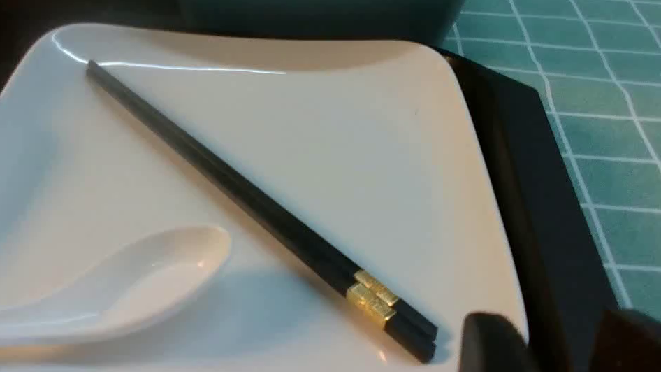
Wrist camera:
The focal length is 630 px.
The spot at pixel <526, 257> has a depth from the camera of 25.7 cm.
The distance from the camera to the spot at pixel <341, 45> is 36.7 cm.
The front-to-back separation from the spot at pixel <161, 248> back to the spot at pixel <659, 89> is 15.5 cm.
